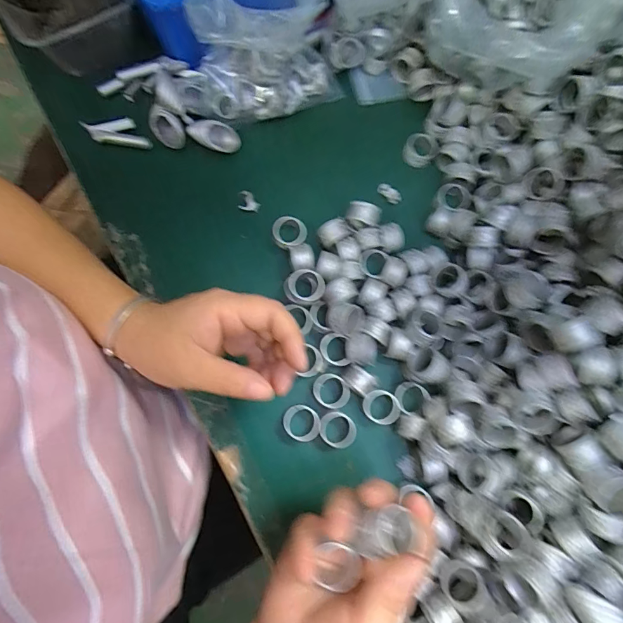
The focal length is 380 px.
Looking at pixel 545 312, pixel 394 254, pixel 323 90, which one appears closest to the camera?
pixel 545 312

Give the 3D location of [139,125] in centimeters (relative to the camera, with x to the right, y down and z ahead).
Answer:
(-17.0, -18.4, 37.9)

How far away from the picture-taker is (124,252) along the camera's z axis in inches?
13.95

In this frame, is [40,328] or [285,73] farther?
[285,73]

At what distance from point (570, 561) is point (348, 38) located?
1.560ft

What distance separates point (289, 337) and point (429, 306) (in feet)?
0.511

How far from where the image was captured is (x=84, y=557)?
193 mm

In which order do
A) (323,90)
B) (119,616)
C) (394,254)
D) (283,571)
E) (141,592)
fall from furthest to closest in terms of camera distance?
(323,90)
(394,254)
(283,571)
(141,592)
(119,616)

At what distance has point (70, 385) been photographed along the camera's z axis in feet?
0.750

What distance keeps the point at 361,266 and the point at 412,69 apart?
0.213 m

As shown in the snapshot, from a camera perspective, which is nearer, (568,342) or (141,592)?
(141,592)

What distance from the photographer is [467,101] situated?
381 mm

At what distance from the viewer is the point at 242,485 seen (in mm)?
319

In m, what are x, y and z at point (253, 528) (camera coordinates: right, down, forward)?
(-0.048, 0.178, 0.314)

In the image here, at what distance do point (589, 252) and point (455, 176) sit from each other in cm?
13.3

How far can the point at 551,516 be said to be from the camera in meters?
0.275

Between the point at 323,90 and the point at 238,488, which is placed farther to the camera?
the point at 323,90

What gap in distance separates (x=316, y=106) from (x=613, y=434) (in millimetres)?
379

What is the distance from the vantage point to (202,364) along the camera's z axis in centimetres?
23.2

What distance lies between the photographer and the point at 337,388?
0.339 metres

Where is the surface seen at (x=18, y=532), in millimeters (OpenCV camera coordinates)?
(-136, 103, 178)

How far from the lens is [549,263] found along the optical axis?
0.318m

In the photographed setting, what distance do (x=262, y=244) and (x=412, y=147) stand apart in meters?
0.177
